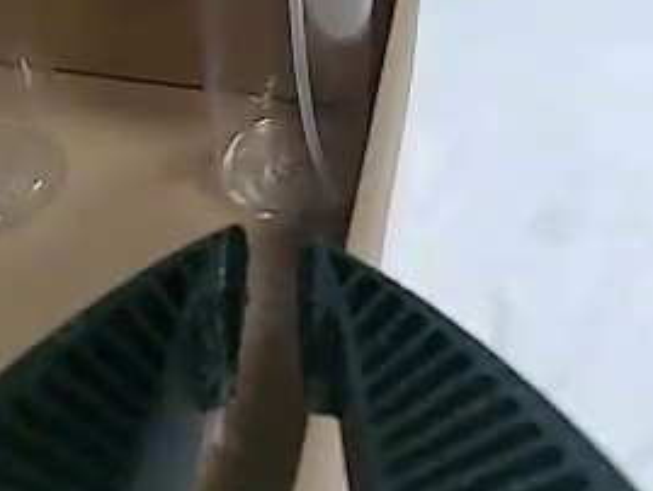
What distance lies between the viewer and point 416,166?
12.17 inches

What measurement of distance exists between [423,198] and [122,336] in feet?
0.630

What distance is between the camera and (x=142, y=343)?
11.7 cm

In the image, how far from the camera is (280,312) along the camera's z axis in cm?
27.9

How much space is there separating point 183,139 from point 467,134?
8.2cm

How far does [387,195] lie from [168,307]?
133 mm

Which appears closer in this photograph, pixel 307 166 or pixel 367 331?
pixel 367 331

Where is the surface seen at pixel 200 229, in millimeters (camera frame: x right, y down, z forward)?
(-34, -4, 295)

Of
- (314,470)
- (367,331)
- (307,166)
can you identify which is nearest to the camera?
(367,331)

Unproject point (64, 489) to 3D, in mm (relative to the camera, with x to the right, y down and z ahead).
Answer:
(-22, 20, 96)

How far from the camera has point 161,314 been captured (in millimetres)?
122

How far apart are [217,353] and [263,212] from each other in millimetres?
170

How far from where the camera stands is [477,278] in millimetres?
285

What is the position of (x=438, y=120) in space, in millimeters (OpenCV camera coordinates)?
(33, -37, 320)

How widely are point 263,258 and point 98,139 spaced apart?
0.065m

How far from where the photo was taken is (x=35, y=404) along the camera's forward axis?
106 mm

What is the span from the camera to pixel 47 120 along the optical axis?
1.054 feet

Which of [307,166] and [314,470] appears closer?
[314,470]

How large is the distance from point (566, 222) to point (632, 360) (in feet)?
0.143

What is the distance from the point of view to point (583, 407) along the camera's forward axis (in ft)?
0.858

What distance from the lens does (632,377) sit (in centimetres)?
26.6

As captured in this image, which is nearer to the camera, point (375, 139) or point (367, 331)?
point (367, 331)

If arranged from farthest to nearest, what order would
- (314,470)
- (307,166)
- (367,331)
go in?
(307,166)
(314,470)
(367,331)
